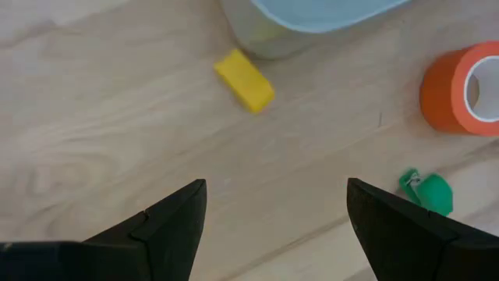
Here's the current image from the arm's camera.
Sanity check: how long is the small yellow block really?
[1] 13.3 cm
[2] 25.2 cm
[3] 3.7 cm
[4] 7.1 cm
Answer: [3]
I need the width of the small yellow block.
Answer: 1.8 cm.
